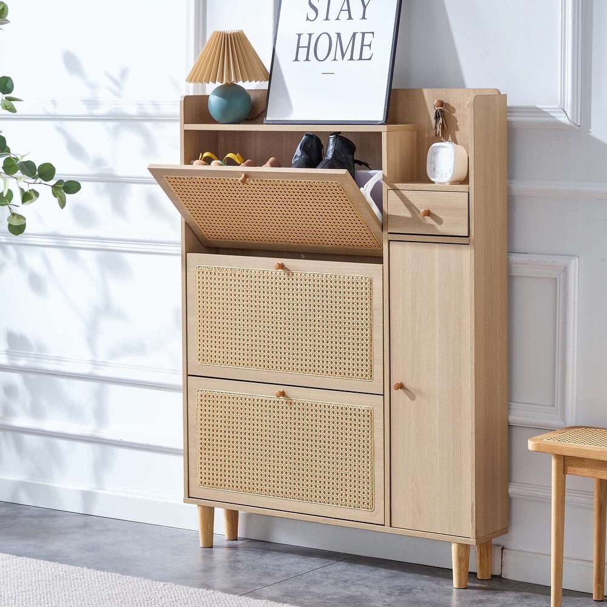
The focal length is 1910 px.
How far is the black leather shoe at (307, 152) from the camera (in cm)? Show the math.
Edges: (307, 132), (307, 168)
Physical size across the view: about 10.7 cm
Apparent size = 168 - 132 = 36 px
Distance = focal length * physical size / apparent size = 1910 * 10.7 / 36 = 567.7 cm
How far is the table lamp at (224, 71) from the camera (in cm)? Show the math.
Edges: (249, 40), (209, 113)
Physical size across the view: about 25.1 cm
Apparent size = sqrt((249 - 209)^2 + (113 - 40)^2) = 83 px
Distance = focal length * physical size / apparent size = 1910 * 25.1 / 83 = 577.6 cm
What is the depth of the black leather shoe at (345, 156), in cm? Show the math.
Edges: (325, 151), (370, 169)
Physical size across the view: about 14.1 cm
Apparent size = sqrt((370 - 325)^2 + (169 - 151)^2) = 48 px
Distance = focal length * physical size / apparent size = 1910 * 14.1 / 48 = 561.1 cm
